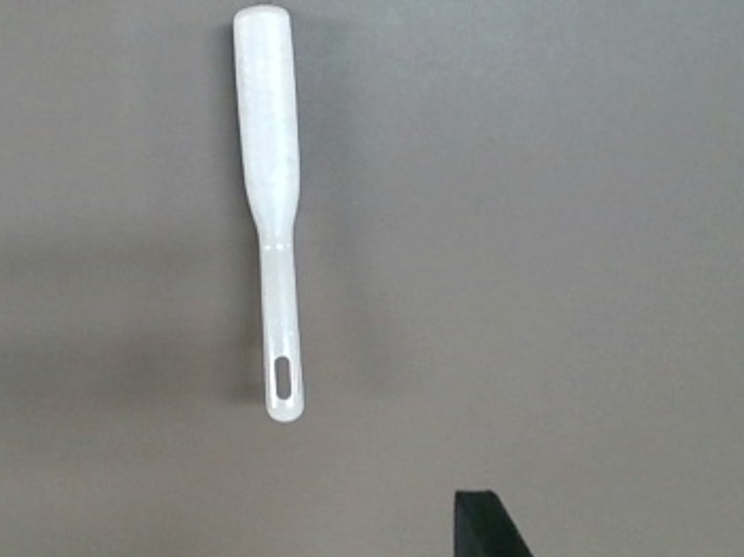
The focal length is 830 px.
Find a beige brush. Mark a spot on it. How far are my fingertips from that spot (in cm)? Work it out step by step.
Where the fingertips would meet: at (212, 507), depth ≈ 16.4 cm
Beige brush: at (268, 183), depth ≈ 56.3 cm
Ahead = object depth - fingertip depth = 56.3 - 16.4 = 39.9 cm
Right of the fingertips ≈ 1.2 cm
Down from the fingertips ≈ -7.6 cm
Total distance = √(ahead² + right² + down²) = √(39.9² + 1.2² + (-7.6)²) = 40.6 cm
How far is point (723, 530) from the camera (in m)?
0.633
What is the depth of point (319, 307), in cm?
62.1
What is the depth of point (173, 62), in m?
0.601
